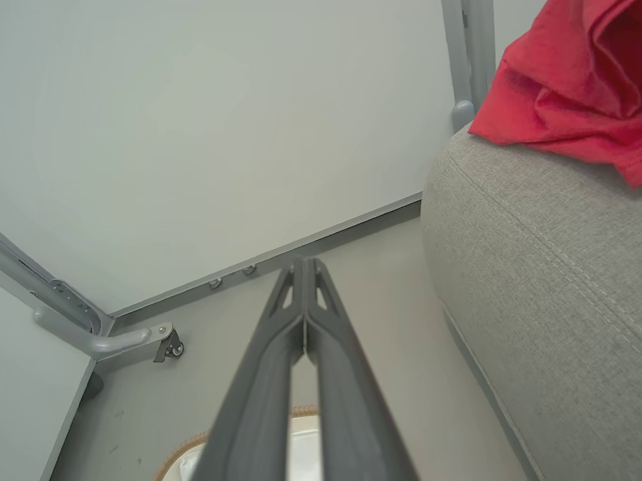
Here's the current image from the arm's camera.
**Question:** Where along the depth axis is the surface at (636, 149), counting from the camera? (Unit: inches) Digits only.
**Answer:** 8.3

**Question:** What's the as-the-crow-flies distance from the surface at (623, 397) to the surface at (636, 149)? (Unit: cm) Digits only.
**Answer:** 14.9

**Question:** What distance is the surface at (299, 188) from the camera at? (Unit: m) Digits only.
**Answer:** 0.681

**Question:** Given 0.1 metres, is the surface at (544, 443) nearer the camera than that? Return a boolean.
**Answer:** false

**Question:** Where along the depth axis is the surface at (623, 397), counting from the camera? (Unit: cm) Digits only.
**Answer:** 18.3

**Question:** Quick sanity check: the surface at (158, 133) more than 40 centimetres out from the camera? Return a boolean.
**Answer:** true

